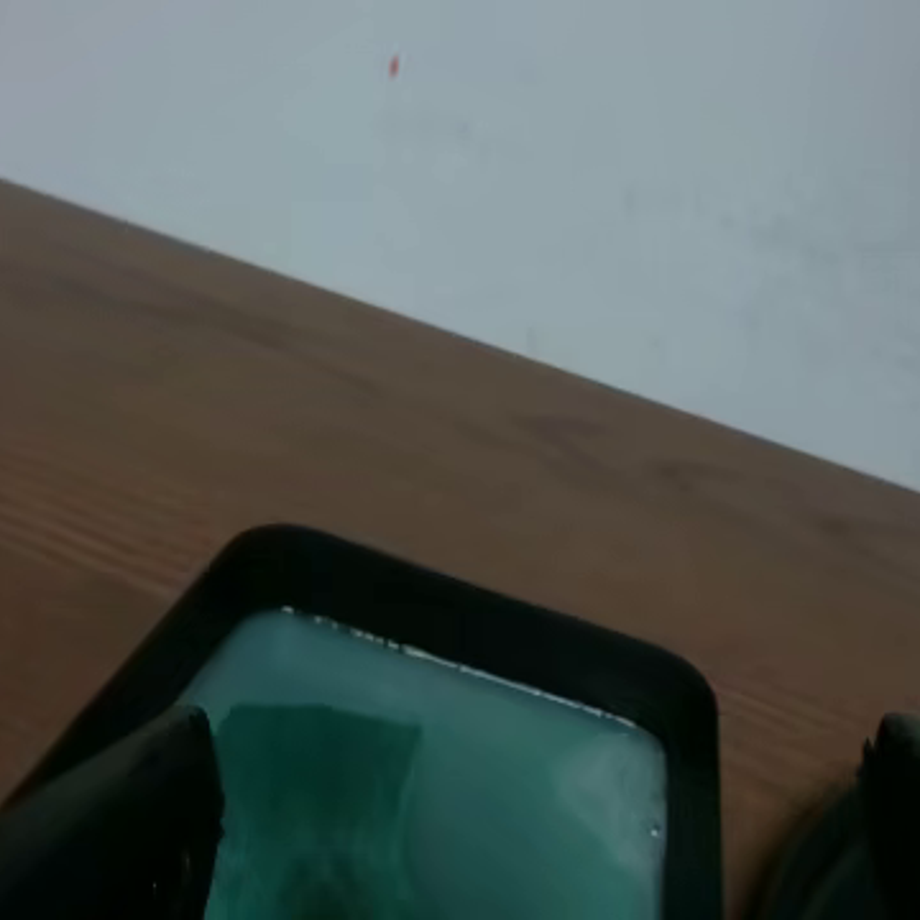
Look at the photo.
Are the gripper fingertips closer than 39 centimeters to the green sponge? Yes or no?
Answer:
Yes
